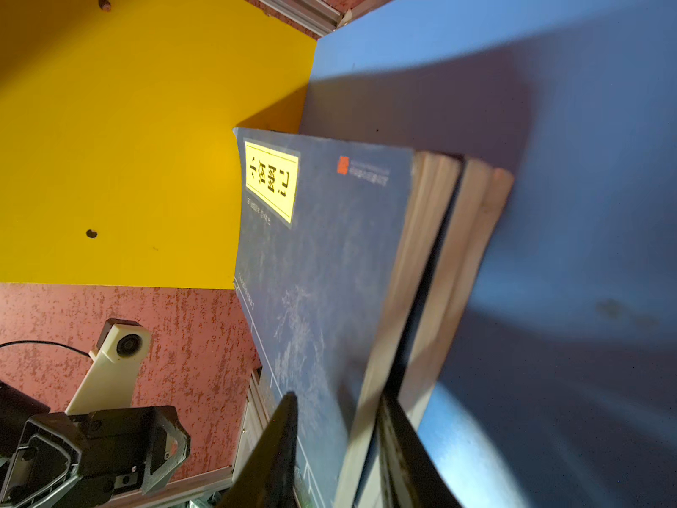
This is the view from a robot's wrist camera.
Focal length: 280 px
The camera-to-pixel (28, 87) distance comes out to 15.5 cm.
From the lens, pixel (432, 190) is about 7.2 cm away.
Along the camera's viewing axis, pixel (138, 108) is 18.1 cm out.
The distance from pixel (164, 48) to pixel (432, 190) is 20.3 cm.
